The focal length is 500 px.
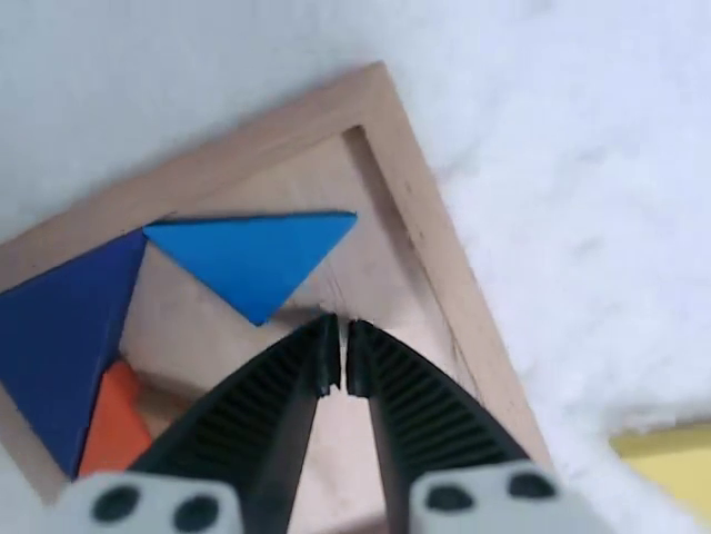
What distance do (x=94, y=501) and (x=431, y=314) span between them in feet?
0.285

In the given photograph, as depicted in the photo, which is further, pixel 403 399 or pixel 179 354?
pixel 179 354

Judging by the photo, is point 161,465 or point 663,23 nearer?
point 161,465

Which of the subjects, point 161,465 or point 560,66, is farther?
point 560,66

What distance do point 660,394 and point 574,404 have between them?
0.97 inches

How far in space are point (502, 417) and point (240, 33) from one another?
4.74 inches

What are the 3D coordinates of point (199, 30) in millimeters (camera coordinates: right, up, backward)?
(-36, 55, -121)

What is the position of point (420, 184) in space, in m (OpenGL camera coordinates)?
(0.017, 0.018, -0.123)

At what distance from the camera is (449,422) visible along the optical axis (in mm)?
93

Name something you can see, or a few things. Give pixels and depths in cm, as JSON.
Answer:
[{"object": "light blue triangle", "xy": [251, 256], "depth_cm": 12.6}]

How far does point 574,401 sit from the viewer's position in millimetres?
145

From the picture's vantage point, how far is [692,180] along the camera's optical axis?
0.432 ft

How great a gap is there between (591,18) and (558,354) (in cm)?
8.7

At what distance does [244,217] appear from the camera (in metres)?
0.126

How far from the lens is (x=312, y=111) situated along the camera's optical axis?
0.389 ft

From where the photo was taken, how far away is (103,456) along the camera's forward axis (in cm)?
13.6

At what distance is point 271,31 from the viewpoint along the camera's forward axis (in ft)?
0.398

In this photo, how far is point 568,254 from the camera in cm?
13.5
